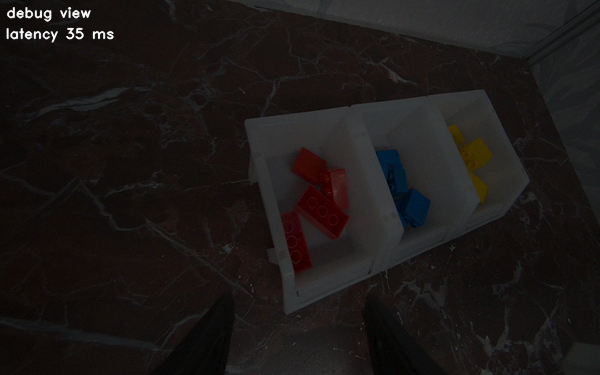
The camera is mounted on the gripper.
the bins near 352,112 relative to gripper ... right: 64 millimetres, up: 51 millimetres, forward: 189 millimetres
